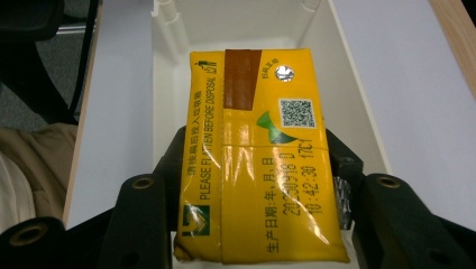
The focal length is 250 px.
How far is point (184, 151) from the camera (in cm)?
7.9
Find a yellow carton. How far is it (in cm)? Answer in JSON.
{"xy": [258, 218], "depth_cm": 6.9}
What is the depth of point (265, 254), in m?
0.07
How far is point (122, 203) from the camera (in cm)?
6.3
